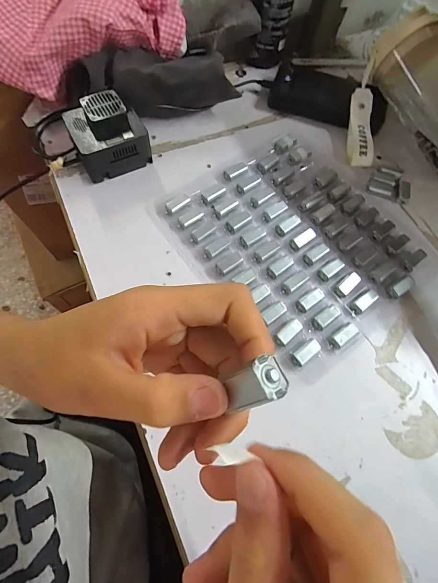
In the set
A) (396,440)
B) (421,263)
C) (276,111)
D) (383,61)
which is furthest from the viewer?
(276,111)

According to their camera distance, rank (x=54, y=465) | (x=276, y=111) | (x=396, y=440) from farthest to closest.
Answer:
(x=276, y=111), (x=396, y=440), (x=54, y=465)

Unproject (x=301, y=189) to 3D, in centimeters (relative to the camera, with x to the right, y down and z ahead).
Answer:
(9.9, -12.2, 39.2)

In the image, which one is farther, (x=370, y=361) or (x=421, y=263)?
(x=421, y=263)

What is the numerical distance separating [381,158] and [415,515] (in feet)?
1.304

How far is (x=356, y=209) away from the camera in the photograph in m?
0.382

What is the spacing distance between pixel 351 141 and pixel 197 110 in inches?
8.11

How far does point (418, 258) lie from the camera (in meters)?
0.362

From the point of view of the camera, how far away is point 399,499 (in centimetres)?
27.6

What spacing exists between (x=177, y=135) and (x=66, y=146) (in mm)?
137

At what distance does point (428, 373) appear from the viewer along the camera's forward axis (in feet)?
1.059

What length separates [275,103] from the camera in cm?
45.8

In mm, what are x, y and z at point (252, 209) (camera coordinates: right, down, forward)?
(39, -94, 377)

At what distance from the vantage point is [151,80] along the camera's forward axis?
382mm

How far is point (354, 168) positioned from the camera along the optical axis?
41.5 centimetres

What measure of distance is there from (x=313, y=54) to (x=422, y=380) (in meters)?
0.496

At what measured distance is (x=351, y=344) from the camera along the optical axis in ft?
1.052

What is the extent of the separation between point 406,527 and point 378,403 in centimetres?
9.6

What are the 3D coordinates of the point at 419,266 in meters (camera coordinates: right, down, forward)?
(0.218, -0.027, 0.357)

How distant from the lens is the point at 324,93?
0.442m

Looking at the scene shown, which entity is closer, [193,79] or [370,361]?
[370,361]

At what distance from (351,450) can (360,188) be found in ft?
0.963
